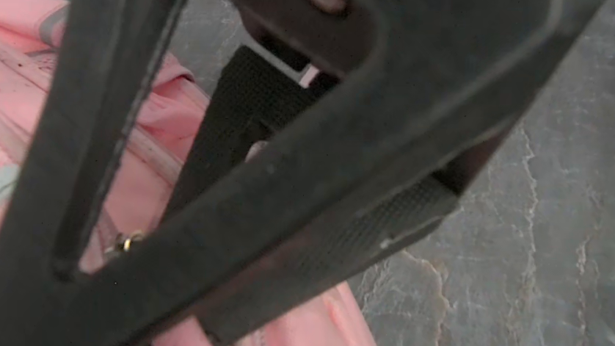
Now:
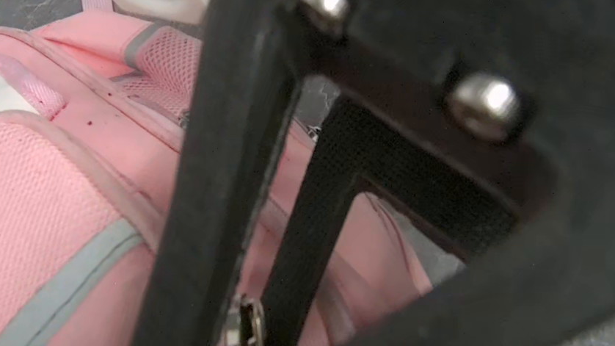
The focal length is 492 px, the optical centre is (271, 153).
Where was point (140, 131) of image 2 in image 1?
hidden
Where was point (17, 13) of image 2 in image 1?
out of view
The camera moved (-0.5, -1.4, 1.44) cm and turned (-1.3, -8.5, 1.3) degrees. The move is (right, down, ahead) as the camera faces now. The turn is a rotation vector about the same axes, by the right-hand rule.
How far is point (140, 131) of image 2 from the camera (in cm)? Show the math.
Match in image 1: hidden, so can't triangulate
Depth by eye ~ 18.3 cm
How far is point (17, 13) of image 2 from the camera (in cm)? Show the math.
Match in image 1: out of view, so can't triangulate
Depth by eye ~ 42.6 cm
